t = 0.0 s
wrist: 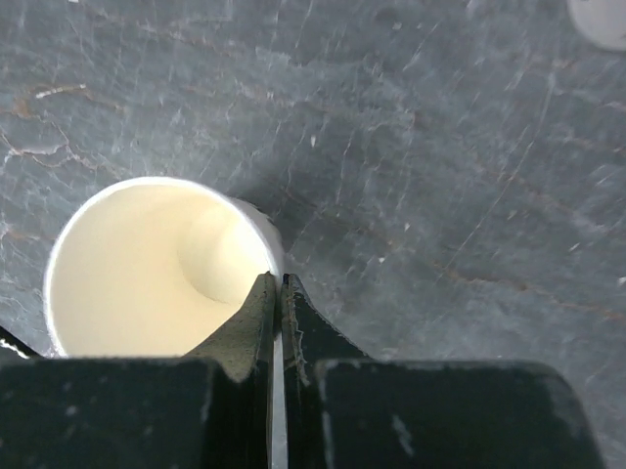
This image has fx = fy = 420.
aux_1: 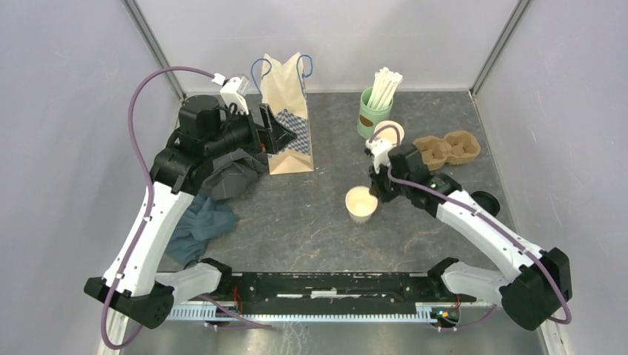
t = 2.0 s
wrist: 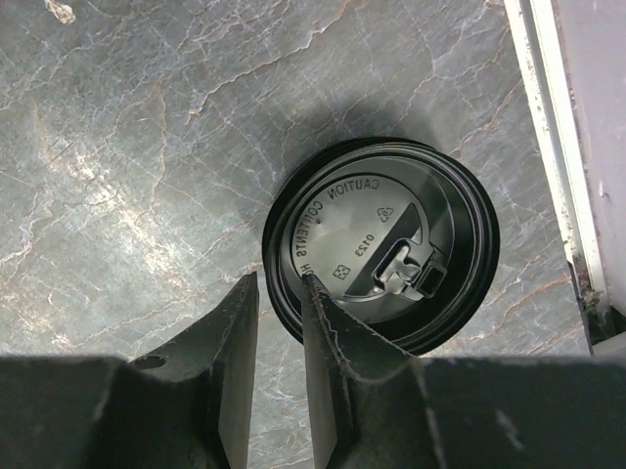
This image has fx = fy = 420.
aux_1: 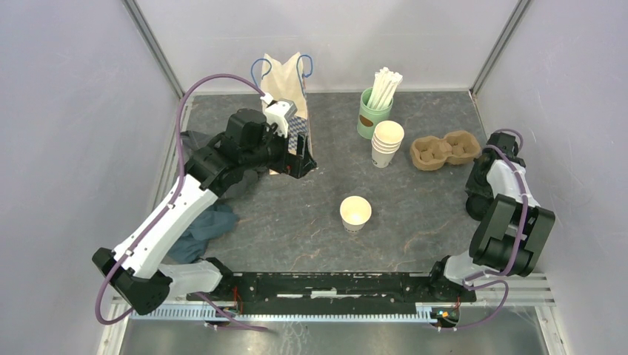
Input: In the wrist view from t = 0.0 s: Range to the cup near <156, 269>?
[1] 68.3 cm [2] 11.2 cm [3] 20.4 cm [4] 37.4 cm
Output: 3
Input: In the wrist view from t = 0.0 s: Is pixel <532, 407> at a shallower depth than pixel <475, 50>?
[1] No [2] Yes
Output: 2
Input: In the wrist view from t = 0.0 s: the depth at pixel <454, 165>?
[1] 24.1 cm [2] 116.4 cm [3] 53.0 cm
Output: 1
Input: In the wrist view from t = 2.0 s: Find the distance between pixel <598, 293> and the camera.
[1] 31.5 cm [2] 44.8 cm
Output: 1
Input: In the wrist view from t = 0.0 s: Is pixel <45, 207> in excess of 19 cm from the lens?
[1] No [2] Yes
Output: 2
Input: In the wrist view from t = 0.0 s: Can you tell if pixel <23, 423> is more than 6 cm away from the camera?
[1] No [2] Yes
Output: 1
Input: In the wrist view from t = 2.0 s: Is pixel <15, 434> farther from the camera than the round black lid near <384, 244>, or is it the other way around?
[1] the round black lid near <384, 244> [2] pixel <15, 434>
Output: 1
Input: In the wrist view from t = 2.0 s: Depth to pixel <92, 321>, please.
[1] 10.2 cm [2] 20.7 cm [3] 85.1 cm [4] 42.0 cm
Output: 2
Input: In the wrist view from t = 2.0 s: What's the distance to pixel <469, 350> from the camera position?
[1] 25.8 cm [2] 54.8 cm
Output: 1
